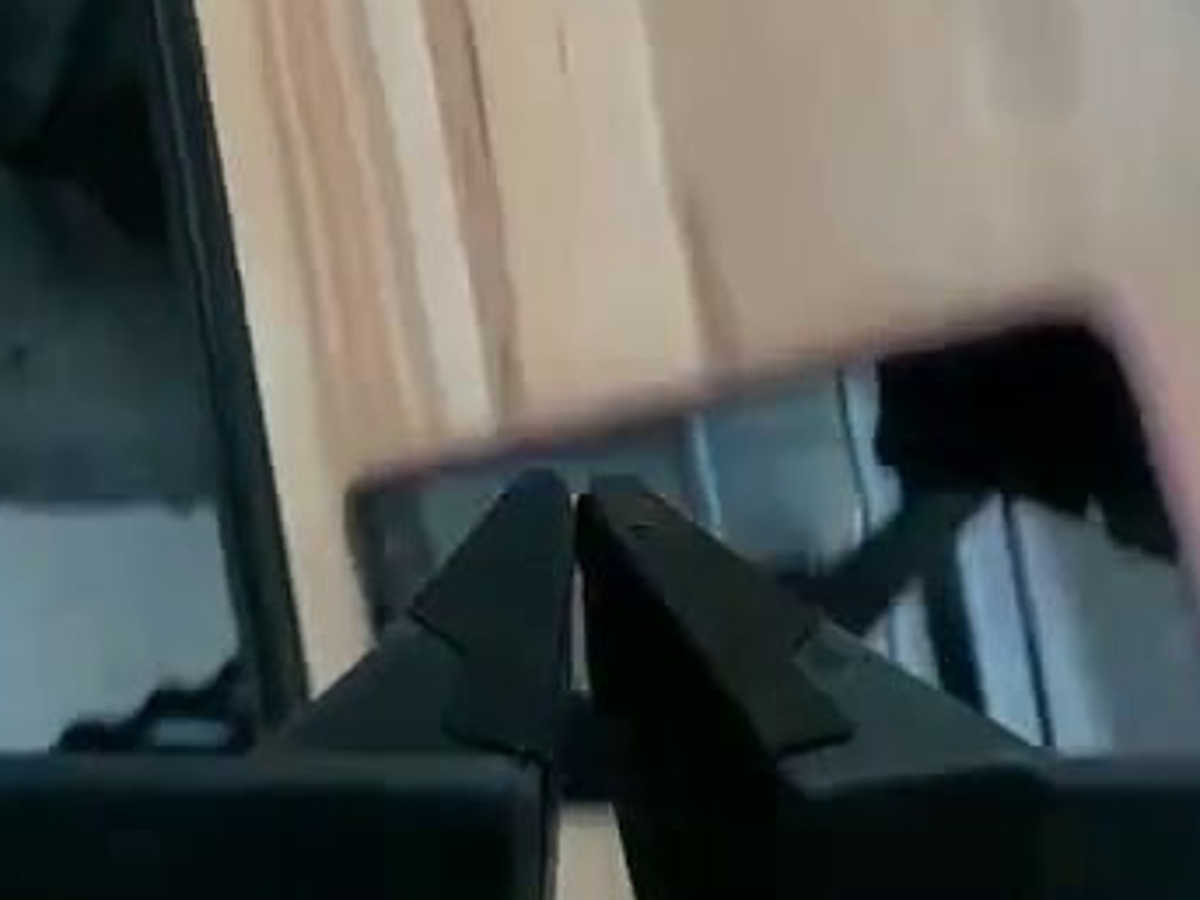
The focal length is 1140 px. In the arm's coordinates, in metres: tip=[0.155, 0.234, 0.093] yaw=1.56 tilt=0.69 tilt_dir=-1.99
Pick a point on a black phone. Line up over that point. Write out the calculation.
Black phone: pixel (956, 534)
Where the gripper would land: (925, 399)
Error right in the image ≈ 0.006 m
Error up in the image ≈ -0.023 m
Image right, in the arm's axes = (cos(yaw), sin(yaw)) = (cos(1.56), sin(1.56)) = (0.011, 1.000)
Image up, in the arm's axes = (-sin(yaw), cos(yaw)) = (-1.000, 0.011)
Move = error right * image right + error up * image up = 0.006 * (0.011, 1.000) + (-0.023) * (-1.000, 0.011) = (0.023, 0.006) m
Target = tip + move = (0.155, 0.234) + (0.023, 0.006) = (0.178, 0.240) m
Length of the move = sqrt(0.023^2 + 0.006^2) = 0.024 m
Lined up before moving (within 0.02 m)? 0.024 >= 0.02, so no
